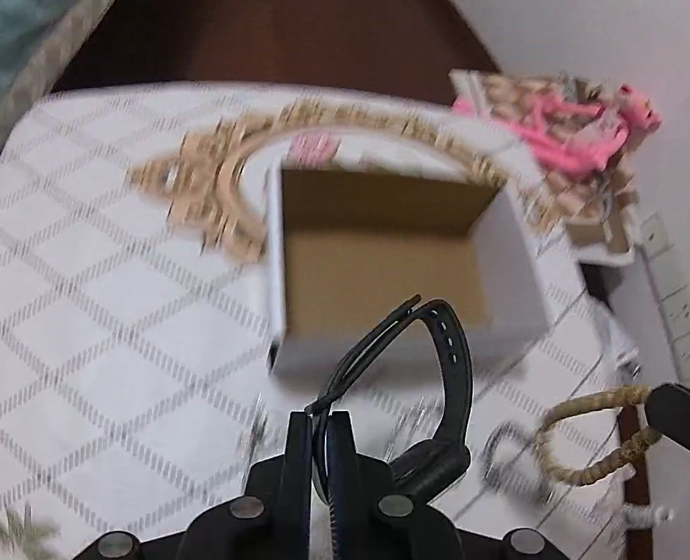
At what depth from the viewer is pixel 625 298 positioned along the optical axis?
0.826 meters

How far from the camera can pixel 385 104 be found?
42.6 centimetres

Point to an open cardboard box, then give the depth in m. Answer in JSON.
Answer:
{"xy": [381, 252], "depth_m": 0.333}

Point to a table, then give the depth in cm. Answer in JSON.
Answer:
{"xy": [92, 272], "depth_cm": 27.2}

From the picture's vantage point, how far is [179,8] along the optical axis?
1191 millimetres

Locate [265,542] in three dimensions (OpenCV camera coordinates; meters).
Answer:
(-0.015, 0.051, 0.070)

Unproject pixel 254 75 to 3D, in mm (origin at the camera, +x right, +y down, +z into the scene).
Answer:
(-243, -577, 1070)

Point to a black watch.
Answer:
[457, 398]

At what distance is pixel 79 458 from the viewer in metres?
0.213

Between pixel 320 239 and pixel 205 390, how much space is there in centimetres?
14.1

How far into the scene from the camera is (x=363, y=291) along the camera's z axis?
31.3cm

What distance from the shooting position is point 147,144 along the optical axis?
1.103ft

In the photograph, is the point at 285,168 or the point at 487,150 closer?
the point at 285,168

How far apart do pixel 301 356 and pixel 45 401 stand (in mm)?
179

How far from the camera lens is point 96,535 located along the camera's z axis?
0.637ft

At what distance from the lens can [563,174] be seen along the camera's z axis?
2.678 feet

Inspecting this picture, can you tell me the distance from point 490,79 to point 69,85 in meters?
1.127

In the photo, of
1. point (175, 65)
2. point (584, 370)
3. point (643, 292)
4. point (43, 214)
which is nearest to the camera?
point (43, 214)

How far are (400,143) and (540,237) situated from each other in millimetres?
167

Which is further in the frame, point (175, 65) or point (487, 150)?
point (175, 65)
